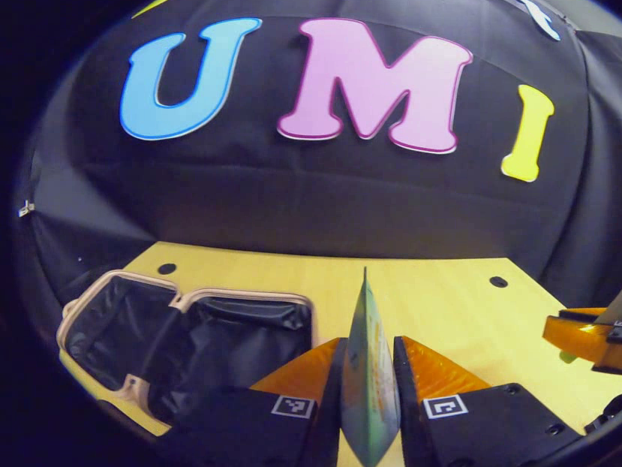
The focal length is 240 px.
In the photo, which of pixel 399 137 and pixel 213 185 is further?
pixel 213 185

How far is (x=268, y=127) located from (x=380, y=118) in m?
0.211

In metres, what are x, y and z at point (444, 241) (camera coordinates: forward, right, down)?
(0.543, 0.337, 0.025)

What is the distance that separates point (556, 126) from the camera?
0.306m

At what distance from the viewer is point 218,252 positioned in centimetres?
63.6

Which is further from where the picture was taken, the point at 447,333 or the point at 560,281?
the point at 560,281

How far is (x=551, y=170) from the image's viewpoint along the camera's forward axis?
0.377 meters

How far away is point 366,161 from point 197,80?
1.326ft

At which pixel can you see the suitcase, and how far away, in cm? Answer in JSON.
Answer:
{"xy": [192, 335], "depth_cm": 33.4}

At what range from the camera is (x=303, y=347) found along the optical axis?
33.3 cm

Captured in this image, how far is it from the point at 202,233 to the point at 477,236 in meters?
0.733

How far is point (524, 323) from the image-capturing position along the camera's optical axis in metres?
0.312

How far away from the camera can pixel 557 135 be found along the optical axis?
318 millimetres

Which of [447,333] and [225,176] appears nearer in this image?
[447,333]

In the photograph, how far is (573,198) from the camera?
397 mm

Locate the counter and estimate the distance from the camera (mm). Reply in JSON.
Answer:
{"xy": [461, 306], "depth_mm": 409}

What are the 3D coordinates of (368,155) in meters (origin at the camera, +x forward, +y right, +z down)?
(0.437, 0.106, -0.175)

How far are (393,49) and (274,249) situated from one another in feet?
1.890

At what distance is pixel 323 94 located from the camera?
0.373 m
